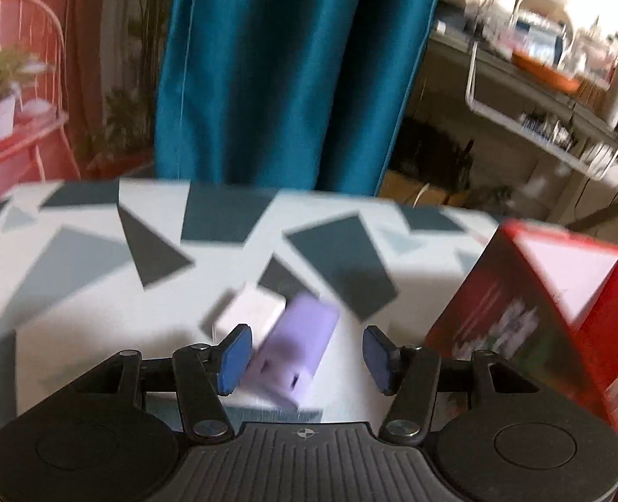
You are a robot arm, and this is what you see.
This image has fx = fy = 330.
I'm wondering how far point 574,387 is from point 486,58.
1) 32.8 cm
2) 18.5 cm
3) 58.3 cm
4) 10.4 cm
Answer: 3)
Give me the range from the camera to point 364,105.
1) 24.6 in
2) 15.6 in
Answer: 2)
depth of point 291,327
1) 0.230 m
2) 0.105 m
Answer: 1)
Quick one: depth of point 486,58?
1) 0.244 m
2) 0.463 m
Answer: 2)
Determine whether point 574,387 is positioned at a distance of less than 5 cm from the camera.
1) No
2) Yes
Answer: 1)
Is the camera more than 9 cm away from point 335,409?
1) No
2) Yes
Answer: 2)
